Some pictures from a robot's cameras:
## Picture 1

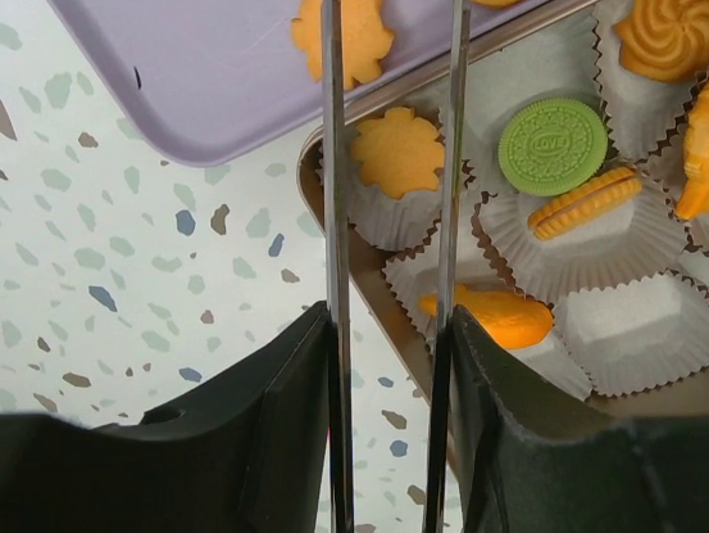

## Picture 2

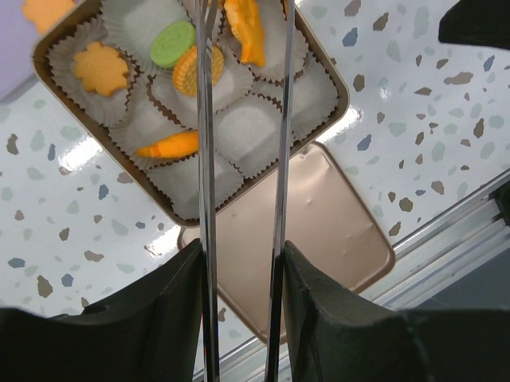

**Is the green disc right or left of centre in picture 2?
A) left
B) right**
A

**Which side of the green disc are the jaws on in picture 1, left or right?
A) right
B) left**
B

